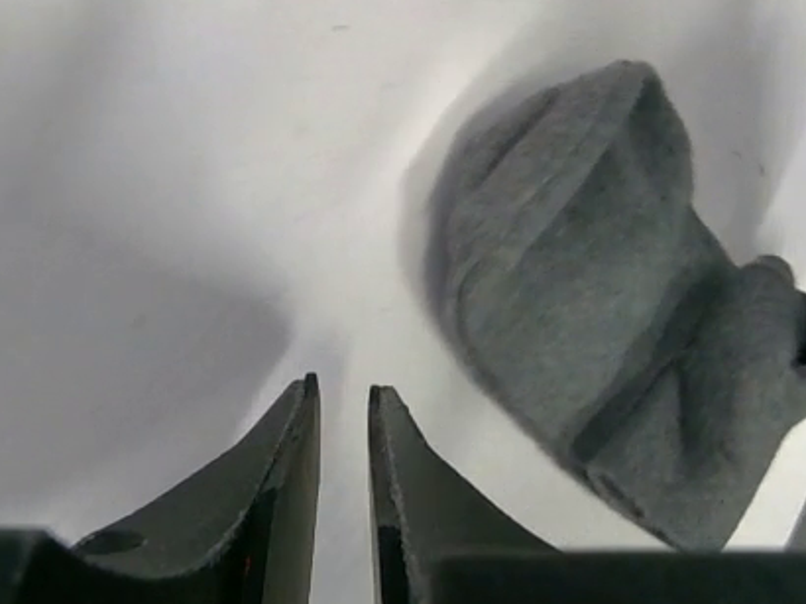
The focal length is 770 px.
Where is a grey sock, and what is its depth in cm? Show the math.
Pixel: (614, 284)
Opposite edges: (495, 124), (752, 499)
Size in pixels = √((752 - 495)² + (499 - 124)²) = 455 px
Actual size ≈ 12.2 cm
Depth = focal length × actual size / size in pixels = 770 × 12.2 / 455 = 20.6 cm
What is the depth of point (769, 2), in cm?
24.7
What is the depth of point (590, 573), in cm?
3.3
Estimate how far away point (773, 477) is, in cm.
28.6
